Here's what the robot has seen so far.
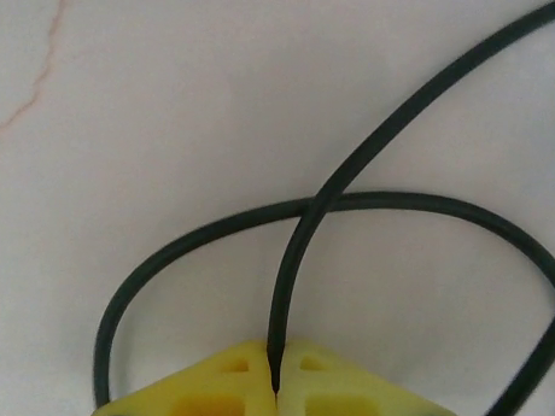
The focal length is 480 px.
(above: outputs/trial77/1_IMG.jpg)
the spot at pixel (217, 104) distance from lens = 8.7 centimetres.
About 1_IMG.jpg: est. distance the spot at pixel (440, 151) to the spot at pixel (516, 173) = 1.4 centimetres.
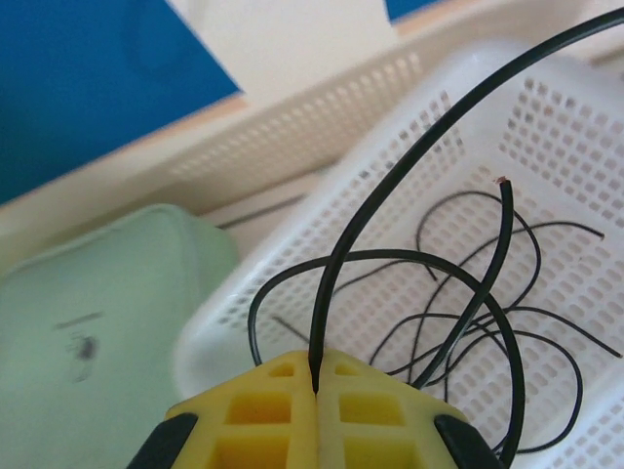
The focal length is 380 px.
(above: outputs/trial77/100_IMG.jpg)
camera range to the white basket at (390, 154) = 29.5 centimetres.
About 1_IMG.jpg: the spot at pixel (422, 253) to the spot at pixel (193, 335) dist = 4.8 centimetres.
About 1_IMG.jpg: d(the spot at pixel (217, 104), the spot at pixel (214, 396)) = 5.0 centimetres.
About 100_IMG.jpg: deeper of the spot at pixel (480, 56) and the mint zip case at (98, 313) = The mint zip case at (98, 313).
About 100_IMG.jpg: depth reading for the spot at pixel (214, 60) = 27.8 centimetres.
